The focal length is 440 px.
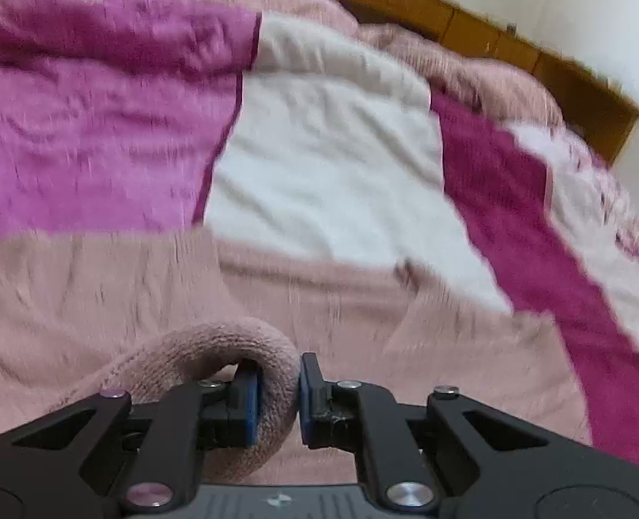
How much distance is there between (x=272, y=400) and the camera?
4.86 inches

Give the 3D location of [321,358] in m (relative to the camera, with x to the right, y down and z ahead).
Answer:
(0.002, 0.060, 0.265)

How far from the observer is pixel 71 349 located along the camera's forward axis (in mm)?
189

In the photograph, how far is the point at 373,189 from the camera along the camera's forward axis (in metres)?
0.453

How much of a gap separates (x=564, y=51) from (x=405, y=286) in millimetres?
2682

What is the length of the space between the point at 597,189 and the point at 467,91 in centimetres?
30.2

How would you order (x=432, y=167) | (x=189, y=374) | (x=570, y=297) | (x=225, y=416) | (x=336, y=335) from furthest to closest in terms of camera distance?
(x=432, y=167)
(x=570, y=297)
(x=336, y=335)
(x=189, y=374)
(x=225, y=416)

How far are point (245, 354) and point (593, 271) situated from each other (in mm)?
527

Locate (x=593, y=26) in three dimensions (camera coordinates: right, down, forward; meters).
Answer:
(1.632, -1.335, 1.934)

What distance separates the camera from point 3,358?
168 mm

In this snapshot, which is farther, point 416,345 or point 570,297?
point 570,297

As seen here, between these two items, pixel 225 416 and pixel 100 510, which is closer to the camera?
pixel 100 510

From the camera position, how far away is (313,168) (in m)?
0.455

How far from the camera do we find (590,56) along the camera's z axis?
1.981 meters

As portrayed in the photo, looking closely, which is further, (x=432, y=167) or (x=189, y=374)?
(x=432, y=167)

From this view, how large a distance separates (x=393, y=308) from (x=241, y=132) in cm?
27.3

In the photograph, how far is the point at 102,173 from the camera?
340mm

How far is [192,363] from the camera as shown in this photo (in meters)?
0.121

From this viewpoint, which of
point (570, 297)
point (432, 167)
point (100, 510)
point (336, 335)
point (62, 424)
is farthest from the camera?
point (432, 167)

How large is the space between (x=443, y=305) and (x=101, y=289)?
9.27 inches

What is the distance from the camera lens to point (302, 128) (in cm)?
51.6

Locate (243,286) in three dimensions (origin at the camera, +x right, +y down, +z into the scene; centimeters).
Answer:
(-5.1, 1.8, 29.2)

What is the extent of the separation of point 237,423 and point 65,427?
0.039 meters
